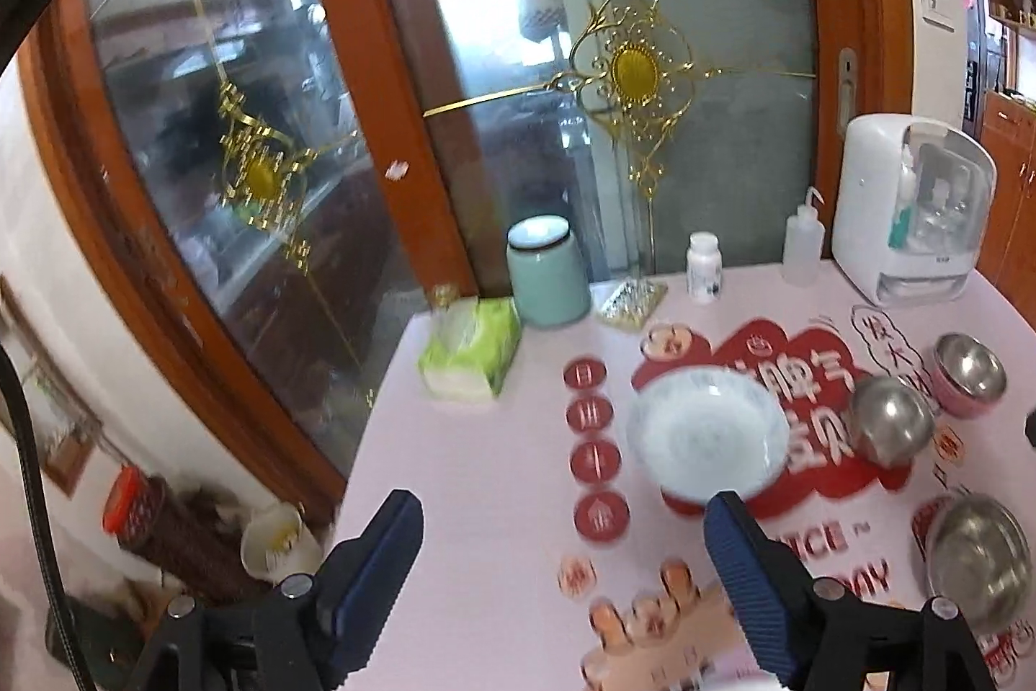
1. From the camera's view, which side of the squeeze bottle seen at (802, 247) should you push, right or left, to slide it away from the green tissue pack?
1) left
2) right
1
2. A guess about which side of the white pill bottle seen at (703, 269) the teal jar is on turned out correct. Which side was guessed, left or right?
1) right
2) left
2
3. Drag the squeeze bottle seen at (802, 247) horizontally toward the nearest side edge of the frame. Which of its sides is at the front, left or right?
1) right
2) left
1
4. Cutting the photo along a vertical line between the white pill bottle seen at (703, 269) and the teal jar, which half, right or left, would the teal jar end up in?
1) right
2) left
2
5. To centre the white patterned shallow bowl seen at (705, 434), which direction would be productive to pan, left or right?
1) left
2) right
2
